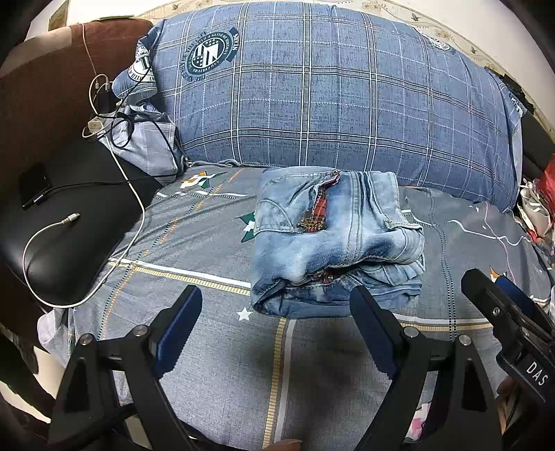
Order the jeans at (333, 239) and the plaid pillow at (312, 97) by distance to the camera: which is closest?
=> the jeans
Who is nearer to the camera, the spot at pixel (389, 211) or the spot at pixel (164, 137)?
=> the spot at pixel (389, 211)
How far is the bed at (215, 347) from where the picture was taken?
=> 7.6 inches
